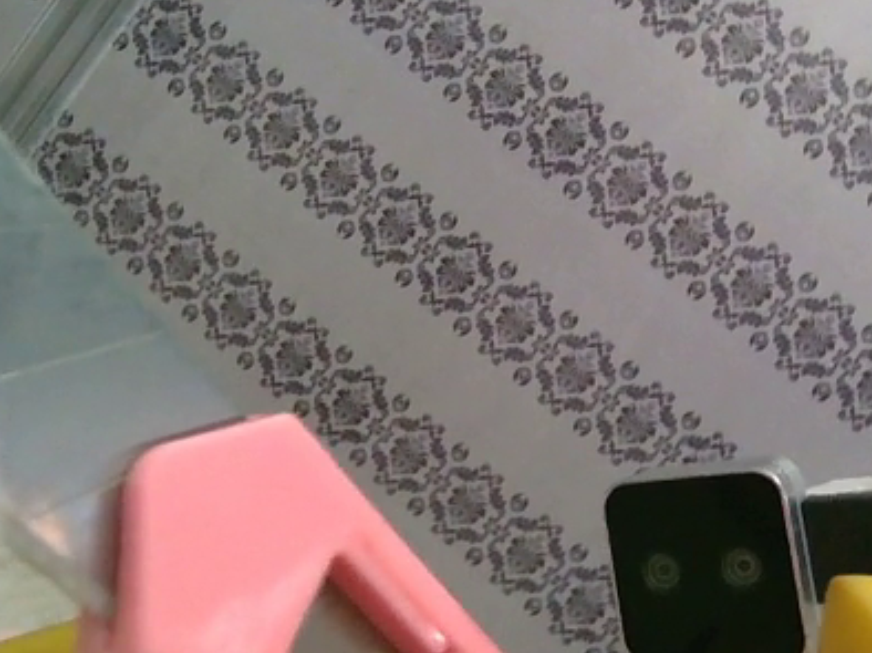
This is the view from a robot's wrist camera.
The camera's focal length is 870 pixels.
The way the pink handle located at (242, 516) must go, vertically in the frame, to land at the thin blade located at (21, 368) is up.
Looking at the pink handle located at (242, 516), you'd find the gripper off to the right in this shot.
The gripper is, relative to the thin blade located at (21, 368) in this image, on the right.
